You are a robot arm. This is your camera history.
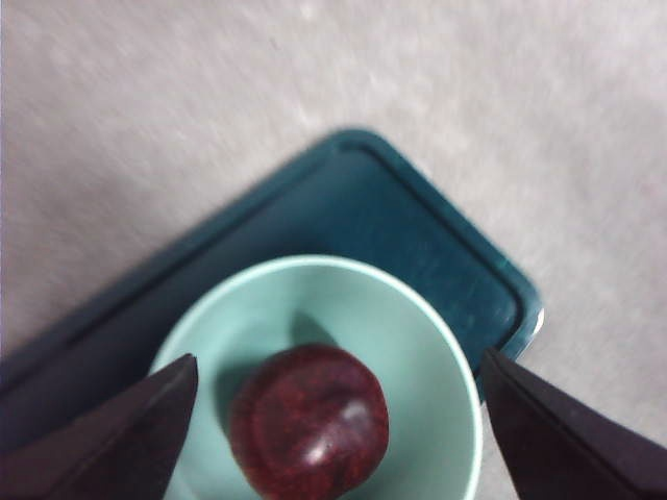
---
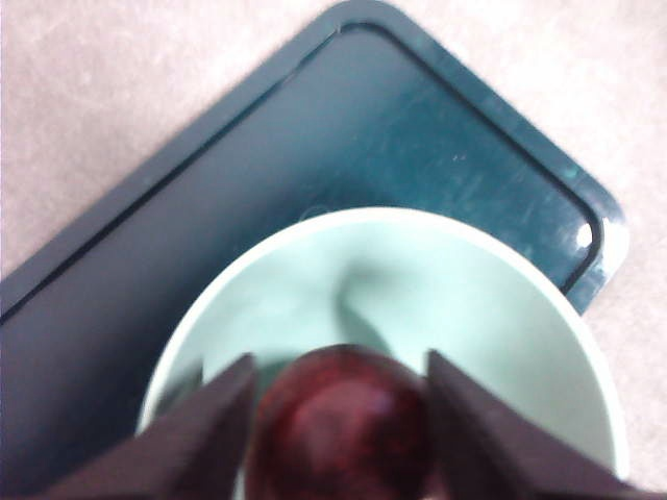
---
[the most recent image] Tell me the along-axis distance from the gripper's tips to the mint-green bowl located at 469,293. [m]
Approx. 0.023 meters.
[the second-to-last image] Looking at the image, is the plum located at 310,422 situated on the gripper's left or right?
It's left for the plum located at 310,422.
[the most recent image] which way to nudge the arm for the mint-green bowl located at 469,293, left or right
Looks like right.
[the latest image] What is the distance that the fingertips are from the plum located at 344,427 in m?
I'd put it at 0.023 meters.
